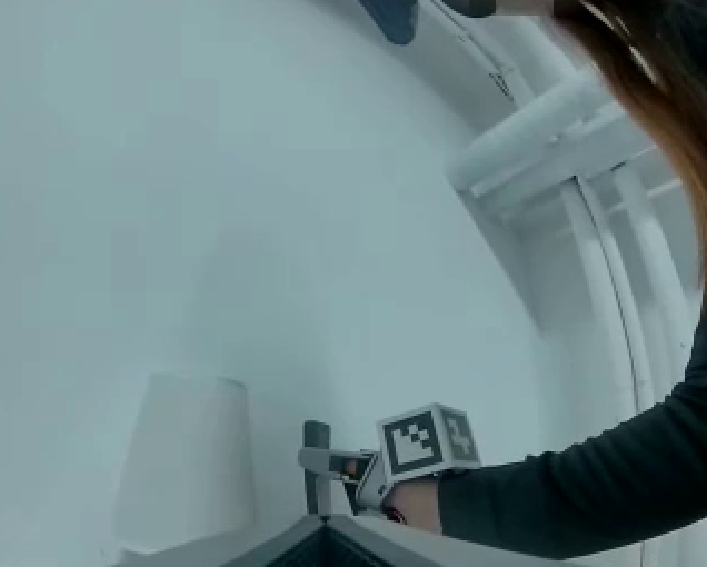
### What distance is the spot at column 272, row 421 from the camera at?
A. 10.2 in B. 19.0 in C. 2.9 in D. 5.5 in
B

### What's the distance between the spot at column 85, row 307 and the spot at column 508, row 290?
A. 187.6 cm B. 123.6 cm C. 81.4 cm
B

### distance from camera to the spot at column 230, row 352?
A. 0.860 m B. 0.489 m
B

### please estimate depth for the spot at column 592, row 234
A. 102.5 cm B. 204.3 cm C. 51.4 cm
A

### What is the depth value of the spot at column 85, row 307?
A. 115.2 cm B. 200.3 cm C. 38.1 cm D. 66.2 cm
C

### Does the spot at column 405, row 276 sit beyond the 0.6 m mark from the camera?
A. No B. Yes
B

